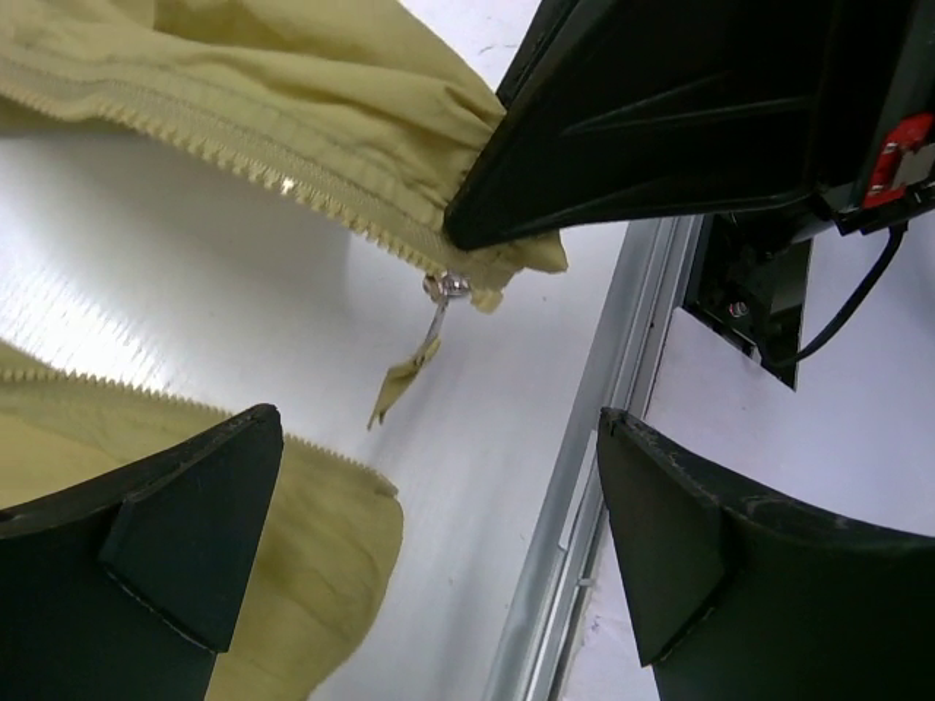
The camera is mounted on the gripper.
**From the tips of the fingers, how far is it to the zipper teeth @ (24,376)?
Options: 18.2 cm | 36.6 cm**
18.2 cm

